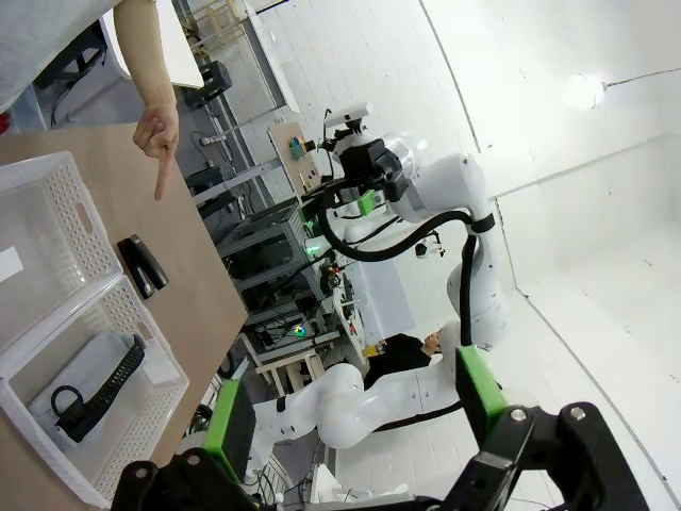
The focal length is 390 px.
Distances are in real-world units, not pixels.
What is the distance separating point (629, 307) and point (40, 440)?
14.552ft

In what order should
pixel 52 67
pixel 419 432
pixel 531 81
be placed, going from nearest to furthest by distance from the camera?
pixel 52 67 < pixel 419 432 < pixel 531 81

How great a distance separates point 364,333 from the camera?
108.35 inches

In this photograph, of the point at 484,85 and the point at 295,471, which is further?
the point at 484,85

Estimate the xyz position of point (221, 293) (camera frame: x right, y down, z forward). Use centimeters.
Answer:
(-31.6, 8.3, 98.0)

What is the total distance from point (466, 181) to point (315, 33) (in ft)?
11.94

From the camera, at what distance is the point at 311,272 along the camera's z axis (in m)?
2.56

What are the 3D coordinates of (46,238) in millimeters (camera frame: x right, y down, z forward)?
(-441, -34, 456)

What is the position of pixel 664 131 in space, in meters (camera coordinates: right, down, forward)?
(4.116, -1.661, 3.478)

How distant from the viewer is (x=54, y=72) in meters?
1.29

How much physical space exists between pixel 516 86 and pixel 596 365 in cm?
290.8

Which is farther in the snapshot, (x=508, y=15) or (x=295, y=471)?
(x=508, y=15)

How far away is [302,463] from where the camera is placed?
2998 mm

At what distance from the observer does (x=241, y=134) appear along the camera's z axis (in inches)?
155.39

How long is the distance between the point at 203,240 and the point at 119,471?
2.179ft

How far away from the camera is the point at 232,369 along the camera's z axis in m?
2.53

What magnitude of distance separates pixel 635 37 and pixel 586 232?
2.60 metres

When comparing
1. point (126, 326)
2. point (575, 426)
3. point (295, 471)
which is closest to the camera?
point (575, 426)

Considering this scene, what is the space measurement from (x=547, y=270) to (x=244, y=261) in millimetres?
3720

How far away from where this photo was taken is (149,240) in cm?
73.8

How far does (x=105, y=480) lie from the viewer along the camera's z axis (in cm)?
38.9

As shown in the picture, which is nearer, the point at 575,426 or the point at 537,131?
the point at 575,426

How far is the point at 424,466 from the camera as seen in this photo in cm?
282.3
